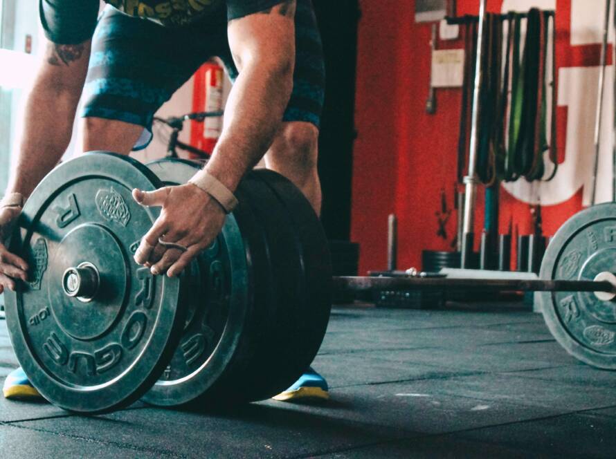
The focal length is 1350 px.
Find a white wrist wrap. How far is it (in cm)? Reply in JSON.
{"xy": [214, 190], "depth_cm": 241.1}
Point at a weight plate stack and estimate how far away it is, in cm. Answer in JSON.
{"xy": [91, 289], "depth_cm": 249.1}
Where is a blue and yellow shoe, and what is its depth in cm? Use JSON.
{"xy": [306, 388], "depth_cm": 278.0}
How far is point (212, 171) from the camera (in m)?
2.429
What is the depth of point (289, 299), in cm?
255.7
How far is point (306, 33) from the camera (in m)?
2.931
